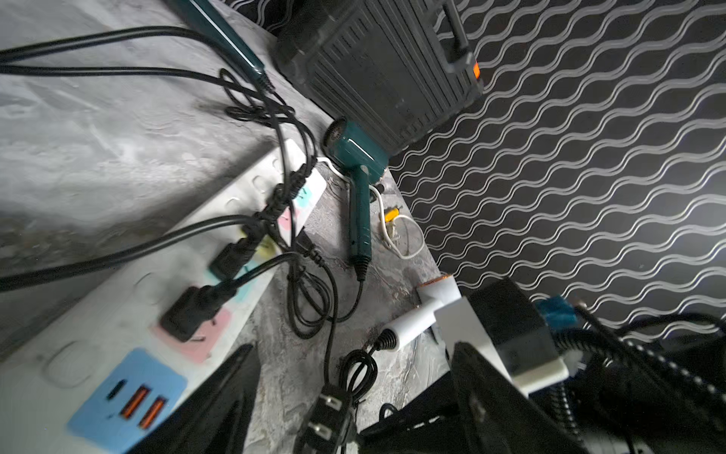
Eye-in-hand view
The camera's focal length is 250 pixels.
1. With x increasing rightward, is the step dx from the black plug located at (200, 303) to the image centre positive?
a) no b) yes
b
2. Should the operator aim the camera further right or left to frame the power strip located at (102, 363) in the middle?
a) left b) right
a
